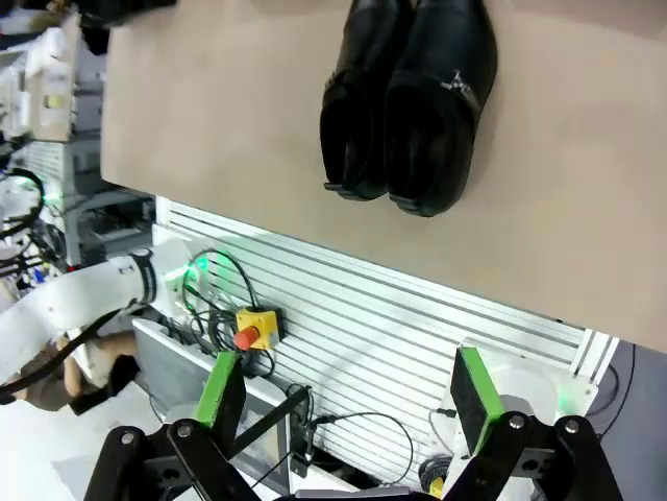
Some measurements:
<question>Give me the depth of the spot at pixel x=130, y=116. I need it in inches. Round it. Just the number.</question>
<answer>28</answer>
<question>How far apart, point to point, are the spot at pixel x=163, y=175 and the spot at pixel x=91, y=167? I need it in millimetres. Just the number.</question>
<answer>1227</answer>
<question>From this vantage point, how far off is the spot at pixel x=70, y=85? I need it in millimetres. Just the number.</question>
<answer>1227</answer>
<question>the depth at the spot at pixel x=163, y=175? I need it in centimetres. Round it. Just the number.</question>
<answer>67</answer>
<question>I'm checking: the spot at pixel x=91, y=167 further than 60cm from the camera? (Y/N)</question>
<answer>Y.</answer>
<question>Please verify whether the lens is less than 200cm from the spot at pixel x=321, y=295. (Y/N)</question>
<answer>Y.</answer>
